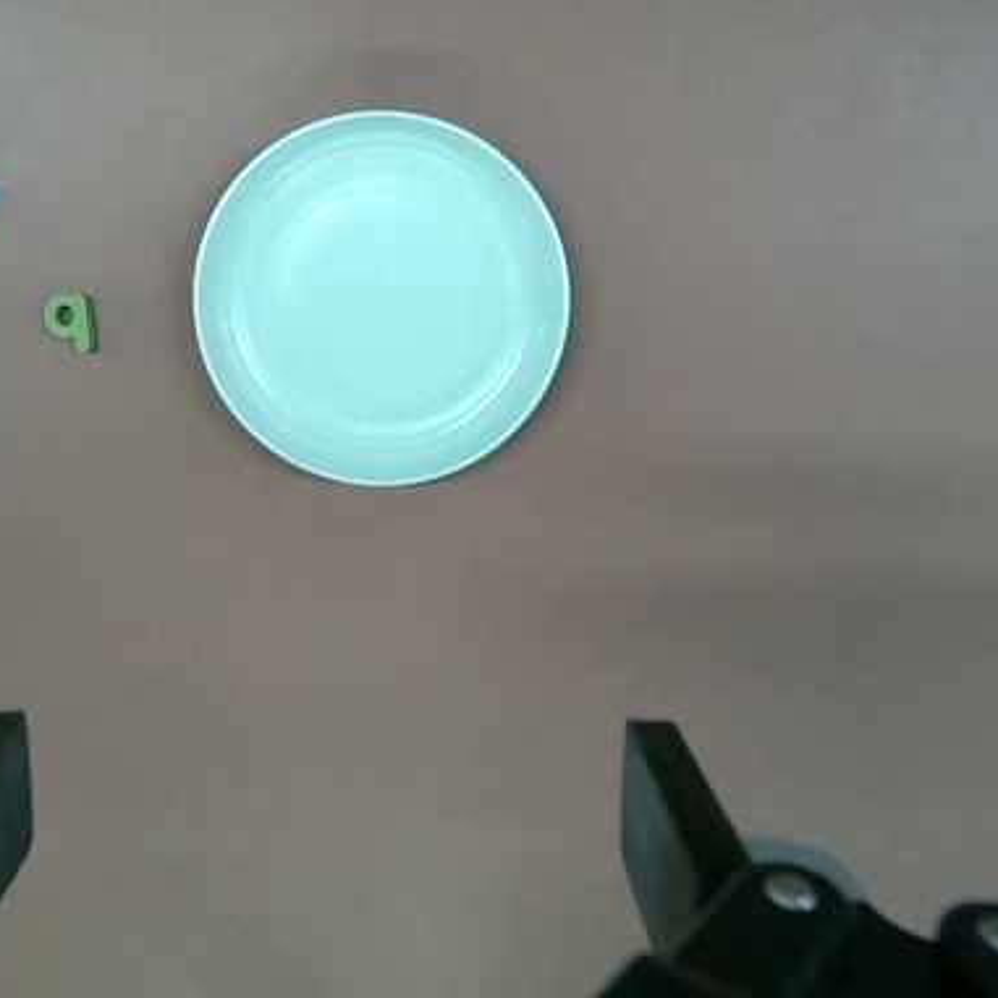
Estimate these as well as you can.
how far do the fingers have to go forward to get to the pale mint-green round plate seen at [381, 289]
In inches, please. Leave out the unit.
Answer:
15.8
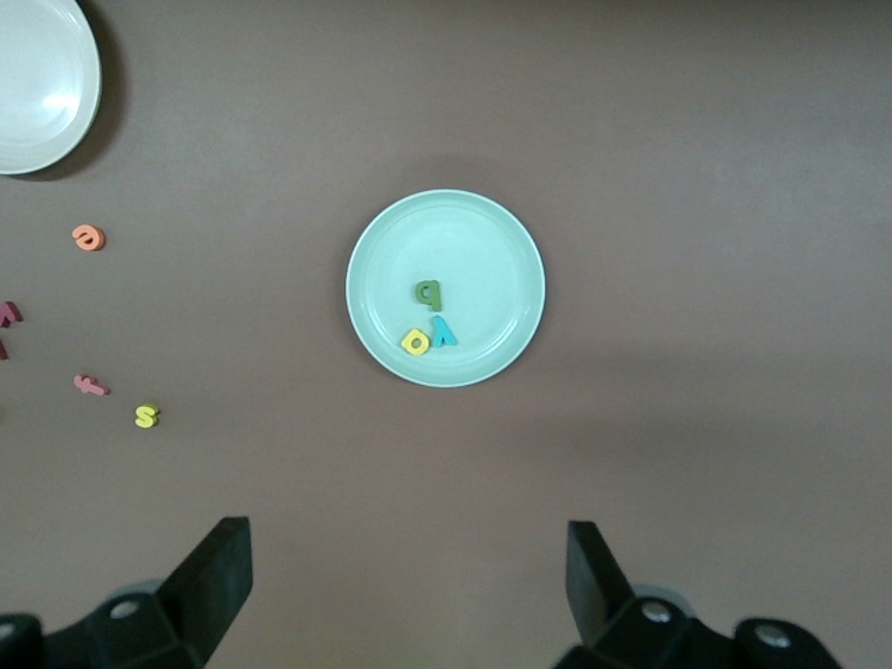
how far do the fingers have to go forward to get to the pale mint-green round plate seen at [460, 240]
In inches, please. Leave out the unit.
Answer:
15.9
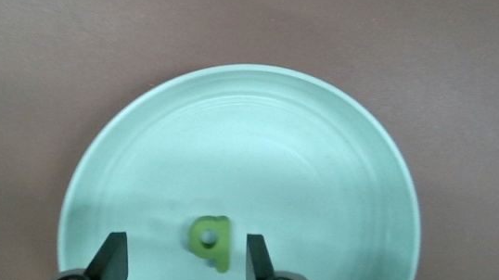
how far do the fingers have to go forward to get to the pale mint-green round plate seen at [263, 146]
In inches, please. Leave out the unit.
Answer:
2.1
